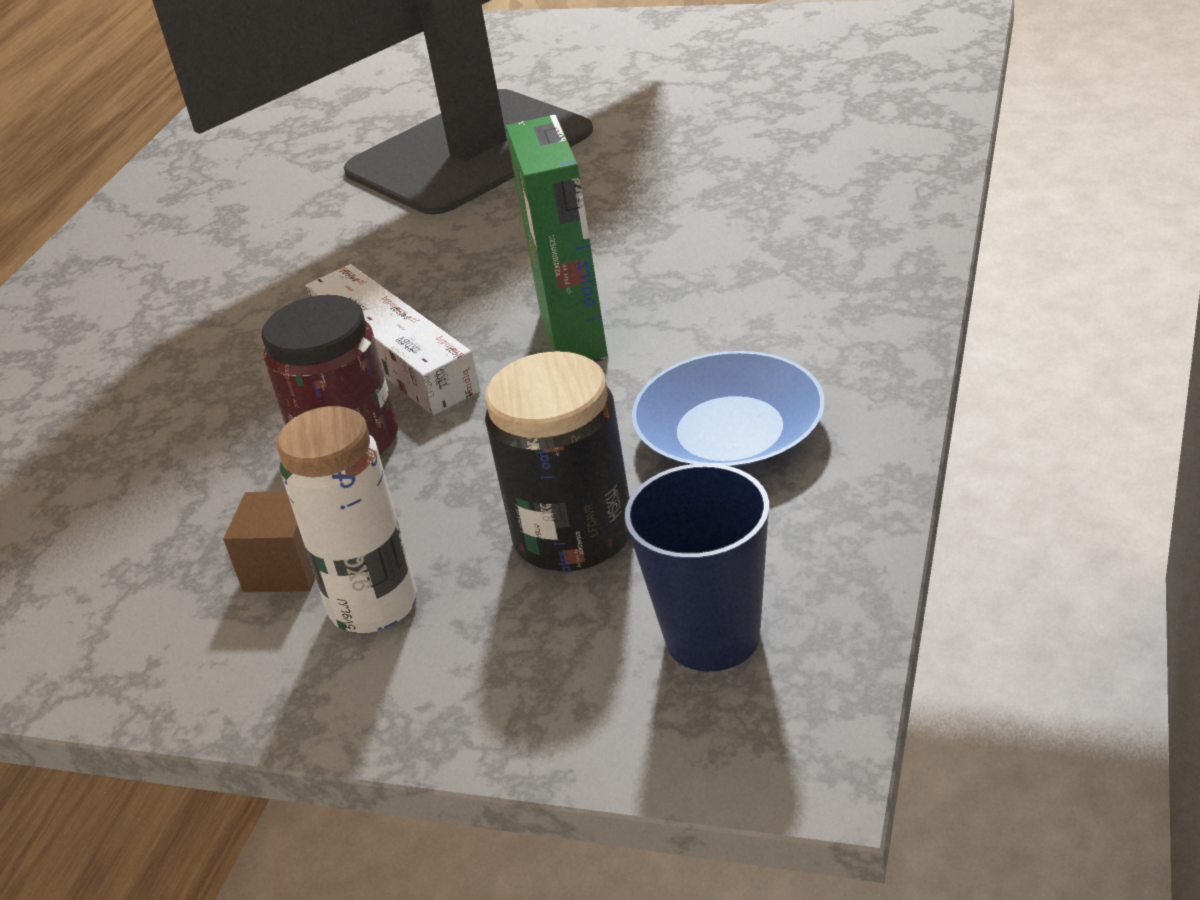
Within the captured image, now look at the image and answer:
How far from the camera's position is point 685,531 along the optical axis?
0.968 m

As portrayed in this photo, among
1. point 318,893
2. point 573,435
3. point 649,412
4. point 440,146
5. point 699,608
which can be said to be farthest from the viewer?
point 318,893

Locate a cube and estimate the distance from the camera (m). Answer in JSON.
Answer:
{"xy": [268, 545], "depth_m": 1.044}

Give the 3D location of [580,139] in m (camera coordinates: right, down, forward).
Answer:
(-0.020, -0.314, 1.558)

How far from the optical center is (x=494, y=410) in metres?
0.984

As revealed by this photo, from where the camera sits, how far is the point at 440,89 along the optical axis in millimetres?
1505

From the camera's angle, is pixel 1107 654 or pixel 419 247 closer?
pixel 419 247

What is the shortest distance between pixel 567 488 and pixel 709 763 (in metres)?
0.204

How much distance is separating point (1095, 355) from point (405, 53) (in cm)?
135.5

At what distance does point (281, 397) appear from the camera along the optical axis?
1.140m

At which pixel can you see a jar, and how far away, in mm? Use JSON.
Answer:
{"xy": [346, 519], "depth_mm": 960}

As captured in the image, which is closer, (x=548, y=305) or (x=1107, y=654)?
(x=548, y=305)

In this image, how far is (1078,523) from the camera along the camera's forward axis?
2271mm

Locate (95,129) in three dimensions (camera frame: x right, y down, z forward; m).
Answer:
(-0.528, -0.335, 1.612)

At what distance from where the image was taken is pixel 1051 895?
5.845 ft

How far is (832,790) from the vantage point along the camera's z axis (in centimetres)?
87.0

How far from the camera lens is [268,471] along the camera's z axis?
3.889 ft

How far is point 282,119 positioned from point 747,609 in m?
1.006

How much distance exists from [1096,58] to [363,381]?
279.7cm
